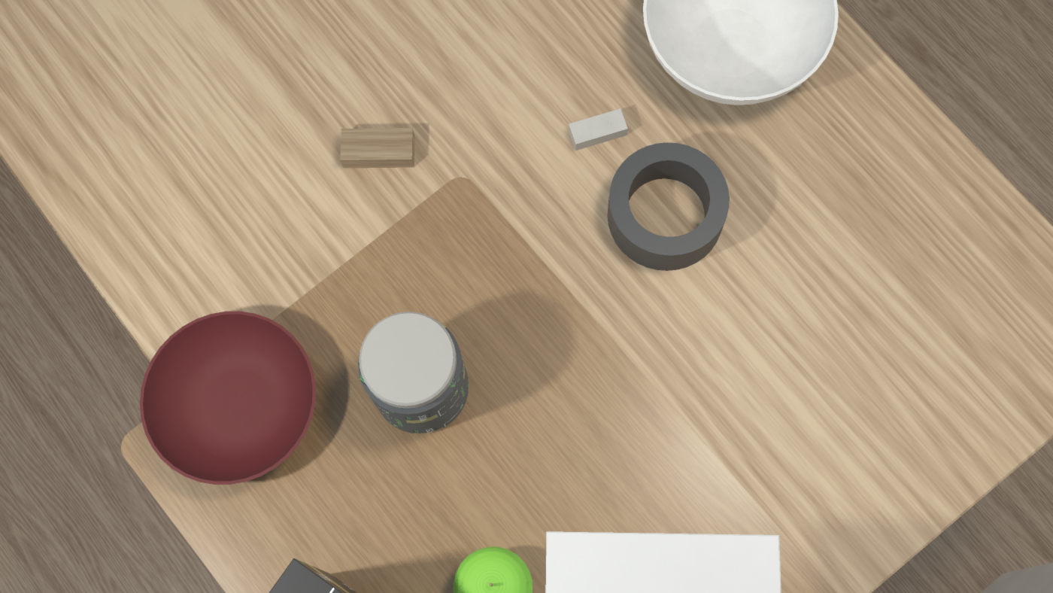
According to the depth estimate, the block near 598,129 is 1.28 meters from the camera.
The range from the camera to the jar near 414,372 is 1.11 meters.
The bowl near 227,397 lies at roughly 1.23 meters from the camera.
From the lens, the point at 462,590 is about 1.12 meters away.
